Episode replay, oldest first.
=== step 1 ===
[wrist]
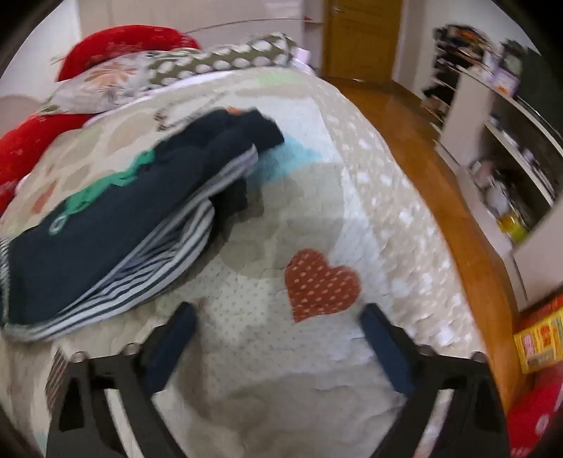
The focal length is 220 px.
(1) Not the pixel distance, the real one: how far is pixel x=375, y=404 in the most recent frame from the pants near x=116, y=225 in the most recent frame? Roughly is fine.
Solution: approximately 0.16 metres
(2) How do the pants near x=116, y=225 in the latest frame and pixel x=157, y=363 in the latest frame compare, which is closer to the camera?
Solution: pixel x=157, y=363 in the latest frame
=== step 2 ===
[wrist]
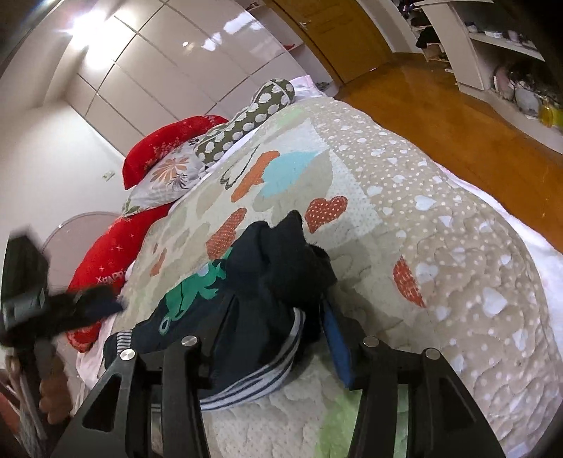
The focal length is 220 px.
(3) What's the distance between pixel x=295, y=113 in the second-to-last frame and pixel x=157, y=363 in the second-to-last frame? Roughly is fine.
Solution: approximately 0.24 metres
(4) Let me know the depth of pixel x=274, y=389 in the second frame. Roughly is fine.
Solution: approximately 0.12 metres
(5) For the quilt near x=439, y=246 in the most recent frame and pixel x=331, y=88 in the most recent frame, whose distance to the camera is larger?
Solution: pixel x=331, y=88 in the most recent frame
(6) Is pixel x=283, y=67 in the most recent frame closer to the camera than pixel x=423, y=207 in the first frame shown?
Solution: no
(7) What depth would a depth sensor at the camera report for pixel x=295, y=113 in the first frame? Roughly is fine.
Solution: approximately 0.20 metres
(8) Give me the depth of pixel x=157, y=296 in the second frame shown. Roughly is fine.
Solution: approximately 0.37 metres
